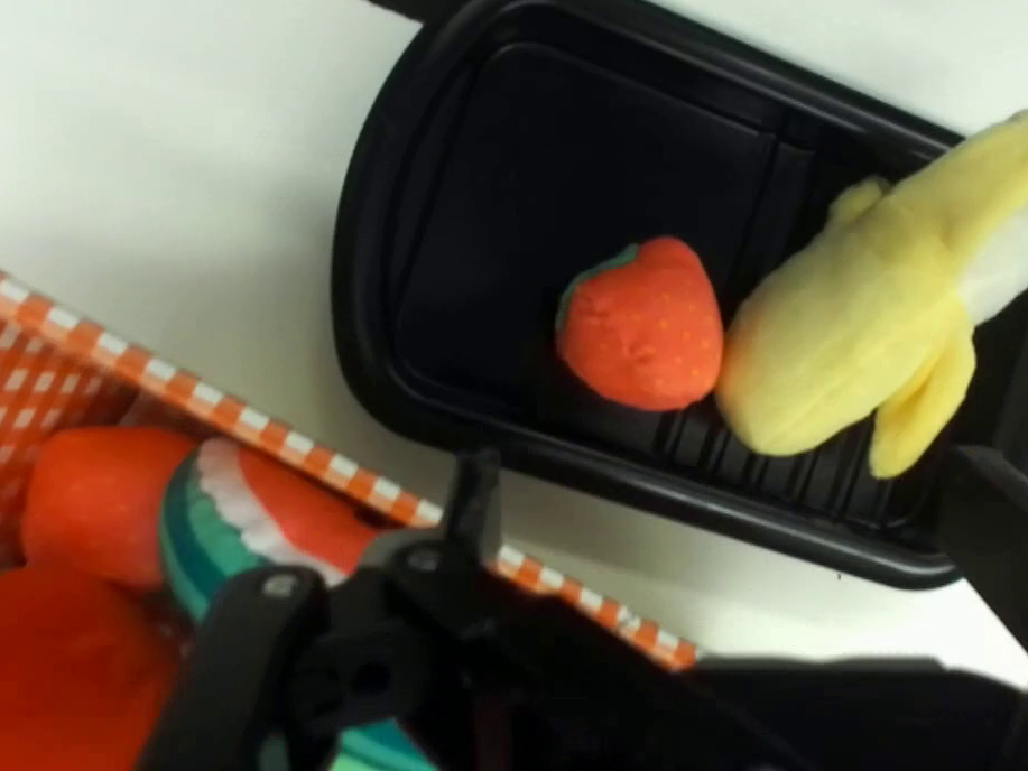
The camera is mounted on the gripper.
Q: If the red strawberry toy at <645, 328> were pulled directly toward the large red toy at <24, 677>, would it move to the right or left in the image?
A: Left.
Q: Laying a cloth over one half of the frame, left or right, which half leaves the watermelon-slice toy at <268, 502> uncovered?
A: Right.
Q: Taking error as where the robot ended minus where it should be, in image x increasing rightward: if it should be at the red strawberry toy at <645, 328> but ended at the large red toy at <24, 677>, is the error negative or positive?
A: Negative.
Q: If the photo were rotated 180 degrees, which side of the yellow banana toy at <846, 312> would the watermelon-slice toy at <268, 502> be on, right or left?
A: Right.
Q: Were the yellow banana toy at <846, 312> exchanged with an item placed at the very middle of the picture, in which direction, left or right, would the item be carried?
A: Right.
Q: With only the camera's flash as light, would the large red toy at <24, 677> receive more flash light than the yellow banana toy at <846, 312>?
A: Yes.
